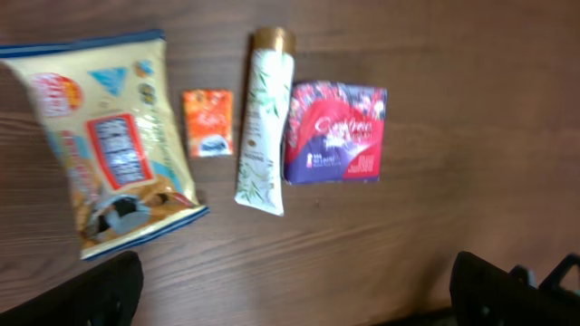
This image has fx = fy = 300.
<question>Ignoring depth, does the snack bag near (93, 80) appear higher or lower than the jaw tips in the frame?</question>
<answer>higher</answer>
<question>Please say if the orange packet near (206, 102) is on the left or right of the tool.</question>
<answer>left</answer>
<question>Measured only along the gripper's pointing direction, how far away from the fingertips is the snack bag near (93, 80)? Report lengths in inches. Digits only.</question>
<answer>8.4</answer>
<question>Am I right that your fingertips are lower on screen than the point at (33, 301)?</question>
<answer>no</answer>
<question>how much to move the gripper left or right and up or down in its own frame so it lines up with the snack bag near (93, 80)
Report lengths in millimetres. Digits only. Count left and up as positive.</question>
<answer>[+188, +22]</answer>
